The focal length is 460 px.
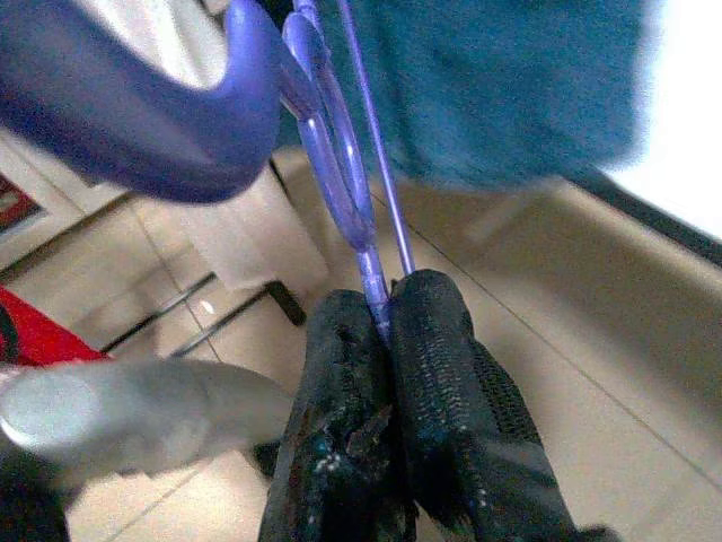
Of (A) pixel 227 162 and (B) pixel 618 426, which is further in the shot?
(B) pixel 618 426

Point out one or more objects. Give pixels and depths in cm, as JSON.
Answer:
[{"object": "thin purple bar", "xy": [367, 242], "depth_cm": 9.1}]

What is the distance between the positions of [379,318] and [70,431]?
0.37 m

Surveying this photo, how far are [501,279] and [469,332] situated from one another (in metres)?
0.85

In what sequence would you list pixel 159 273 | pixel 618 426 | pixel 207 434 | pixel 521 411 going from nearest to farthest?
pixel 521 411 < pixel 207 434 < pixel 618 426 < pixel 159 273

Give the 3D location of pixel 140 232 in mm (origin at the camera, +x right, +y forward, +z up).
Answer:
(-567, 1157, 90)

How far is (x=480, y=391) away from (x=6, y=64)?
0.06 metres

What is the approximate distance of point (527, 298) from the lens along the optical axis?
2.836 ft

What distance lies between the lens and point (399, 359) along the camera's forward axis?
0.07m

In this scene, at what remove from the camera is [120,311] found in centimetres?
100.9

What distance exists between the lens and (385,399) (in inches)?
2.59

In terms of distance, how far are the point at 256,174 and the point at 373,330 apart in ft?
0.11

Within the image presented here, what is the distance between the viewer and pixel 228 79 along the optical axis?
0.205 ft

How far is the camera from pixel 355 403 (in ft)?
0.20

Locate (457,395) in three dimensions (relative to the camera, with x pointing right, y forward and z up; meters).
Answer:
(0.012, 0.060, -0.017)

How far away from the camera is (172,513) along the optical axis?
0.78 meters

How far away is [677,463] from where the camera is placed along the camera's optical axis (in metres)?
0.69
